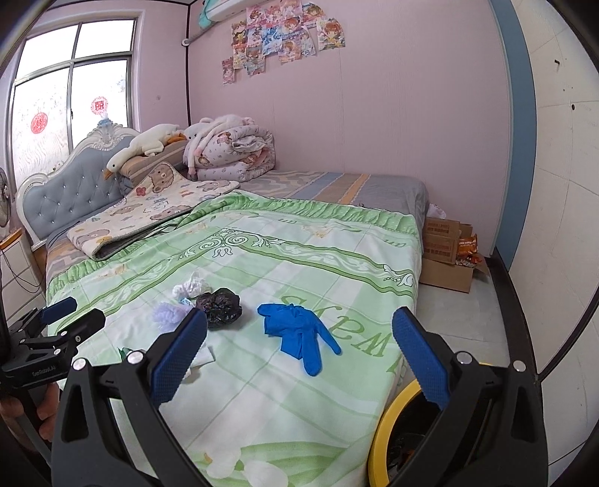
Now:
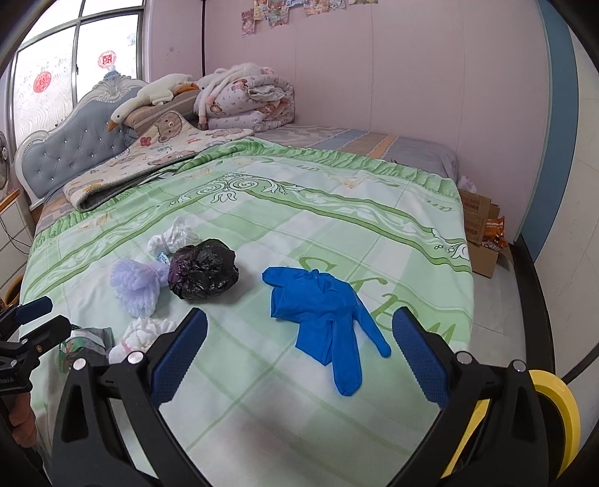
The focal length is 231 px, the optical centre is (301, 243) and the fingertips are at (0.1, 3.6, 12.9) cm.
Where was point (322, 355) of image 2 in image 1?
[296, 353]
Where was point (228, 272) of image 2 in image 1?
[236, 308]
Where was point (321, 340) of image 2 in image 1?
[295, 345]
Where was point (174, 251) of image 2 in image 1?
[193, 296]
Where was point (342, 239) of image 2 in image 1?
[311, 281]
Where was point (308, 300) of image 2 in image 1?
[285, 322]
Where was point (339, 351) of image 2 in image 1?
[306, 350]
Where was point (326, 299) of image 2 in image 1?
[296, 320]
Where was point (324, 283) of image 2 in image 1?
[296, 311]
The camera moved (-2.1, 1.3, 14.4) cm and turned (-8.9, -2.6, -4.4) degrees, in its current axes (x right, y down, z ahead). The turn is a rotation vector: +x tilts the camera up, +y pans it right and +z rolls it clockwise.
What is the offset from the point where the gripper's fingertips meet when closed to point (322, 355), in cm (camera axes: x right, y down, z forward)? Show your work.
Match in image 1: (296, 353)
Lens distortion: too large to triangulate
Depth ≈ 18.0 cm
Right of the camera ≈ 1.8 cm
Down from the camera ≈ 9.6 cm
From the fingertips = (right, down, depth) − fingertips = (1.8, 9.6, 18.0) − (0.1, 3.6, 12.9) = (1.7, 6.0, 5.1) cm
If I closed now, would that point be between the fingertips? no
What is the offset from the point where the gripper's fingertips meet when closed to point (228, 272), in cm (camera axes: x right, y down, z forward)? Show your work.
Match in image 1: (236, 308)
Lens distortion: too large to triangulate
Depth ≈ 22.3 cm
Right of the camera ≈ -7.3 cm
Down from the camera ≈ 2.9 cm
From the fingertips = (right, down, depth) − fingertips = (-7.3, 2.9, 22.3) − (0.1, 3.6, 12.9) = (-7.4, -0.7, 9.4) cm
If I closed now, would that point be between the fingertips? no
